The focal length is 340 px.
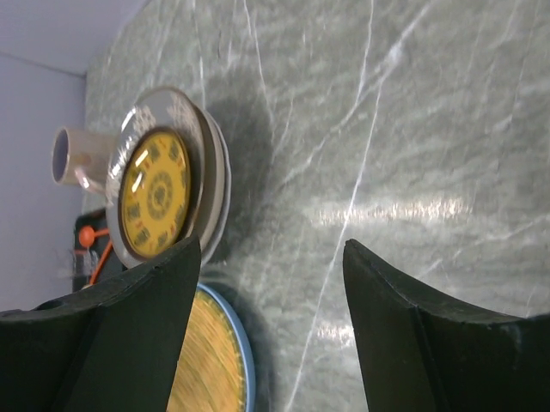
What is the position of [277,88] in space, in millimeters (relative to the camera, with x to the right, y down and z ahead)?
(-5, -125, 364)

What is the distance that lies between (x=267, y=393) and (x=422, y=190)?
0.840ft

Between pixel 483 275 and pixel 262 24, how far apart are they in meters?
0.34

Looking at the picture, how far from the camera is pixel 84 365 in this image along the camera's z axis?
6.5 centimetres

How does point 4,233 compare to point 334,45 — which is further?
point 4,233

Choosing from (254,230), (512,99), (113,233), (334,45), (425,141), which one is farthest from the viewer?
(113,233)

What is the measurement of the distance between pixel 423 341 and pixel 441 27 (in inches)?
10.39

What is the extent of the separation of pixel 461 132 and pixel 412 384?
215mm

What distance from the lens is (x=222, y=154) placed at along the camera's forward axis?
1.123 feet

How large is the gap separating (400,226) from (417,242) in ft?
0.06

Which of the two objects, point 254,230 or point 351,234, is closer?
point 351,234

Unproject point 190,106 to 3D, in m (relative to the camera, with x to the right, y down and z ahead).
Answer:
(-0.093, -0.100, 0.344)

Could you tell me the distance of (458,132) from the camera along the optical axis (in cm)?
23.9

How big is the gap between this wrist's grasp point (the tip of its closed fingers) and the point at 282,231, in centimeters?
19.7

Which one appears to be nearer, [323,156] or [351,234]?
[351,234]

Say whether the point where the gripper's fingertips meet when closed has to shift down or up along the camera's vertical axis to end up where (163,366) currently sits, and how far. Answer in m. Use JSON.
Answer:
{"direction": "down", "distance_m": 0.033}

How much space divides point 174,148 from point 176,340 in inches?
11.14

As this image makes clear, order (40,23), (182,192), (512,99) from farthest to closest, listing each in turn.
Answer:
(40,23), (182,192), (512,99)

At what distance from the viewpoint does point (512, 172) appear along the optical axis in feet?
0.71

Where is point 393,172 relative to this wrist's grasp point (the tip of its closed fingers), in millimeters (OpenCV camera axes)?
(95, -44, 121)

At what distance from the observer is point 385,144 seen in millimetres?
276

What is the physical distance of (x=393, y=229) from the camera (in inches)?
10.51

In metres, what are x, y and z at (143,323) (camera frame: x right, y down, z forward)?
(-0.037, 0.032, 0.090)

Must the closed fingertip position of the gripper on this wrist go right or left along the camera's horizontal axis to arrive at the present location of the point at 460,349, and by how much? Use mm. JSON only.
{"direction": "right", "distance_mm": 32}

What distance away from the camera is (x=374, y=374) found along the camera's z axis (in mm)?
97

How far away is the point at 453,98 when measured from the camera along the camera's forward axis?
24.3 centimetres

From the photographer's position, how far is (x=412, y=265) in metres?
0.26
